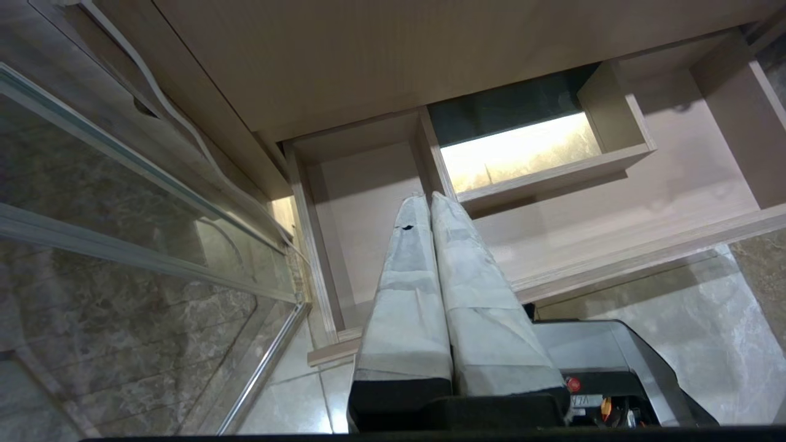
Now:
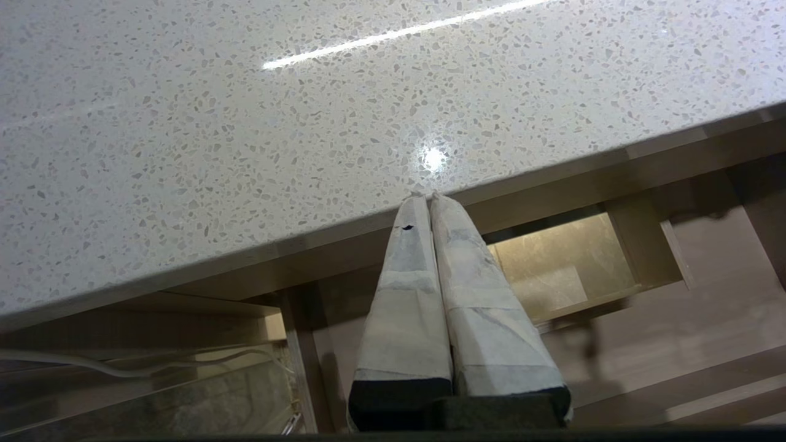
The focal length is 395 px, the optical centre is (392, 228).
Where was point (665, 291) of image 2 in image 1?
[636, 172]
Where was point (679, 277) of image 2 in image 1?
[641, 141]
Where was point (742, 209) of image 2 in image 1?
[703, 101]
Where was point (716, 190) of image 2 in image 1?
[680, 87]
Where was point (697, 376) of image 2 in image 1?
[664, 242]
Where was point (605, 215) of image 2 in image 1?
[581, 112]
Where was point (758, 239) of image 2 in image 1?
[718, 126]
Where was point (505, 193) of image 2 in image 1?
out of view
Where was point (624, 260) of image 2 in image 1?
[598, 148]
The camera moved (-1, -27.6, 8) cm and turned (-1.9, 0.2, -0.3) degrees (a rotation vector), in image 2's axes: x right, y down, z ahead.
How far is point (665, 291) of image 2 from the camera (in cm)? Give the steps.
Same point in image 1: (636, 172)
Lens distortion: small
Without the rotation = (636, 172) rotated by (1.9, -0.2, 0.3) degrees = (636, 160)
Parallax in y = 160 − 291 = -131 px
Pixels from centre = 160 − 228 = -68 px
Depth = (focal length × move down − pixels from centre × move ahead) ÷ parallax = (395 × (-27.6) − (-68) × 8) ÷ (-131) = (-10902 − (-544)) ÷ (-131) = -10358 ÷ (-131) = 79.1 cm
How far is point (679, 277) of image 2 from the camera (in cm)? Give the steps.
Same point in image 1: (641, 141)
Lens distortion: small
Without the rotation = (641, 141) rotated by (1.9, -0.2, 0.3) degrees = (642, 129)
Parallax in y = 129 − 277 = -148 px
Pixels from centre = 129 − 228 = -99 px
Depth = (focal length × move down − pixels from centre × move ahead) ÷ parallax = (395 × (-27.6) − (-99) × 8) ÷ (-148) = (-10902 − (-792)) ÷ (-148) = -10110 ÷ (-148) = 68.3 cm
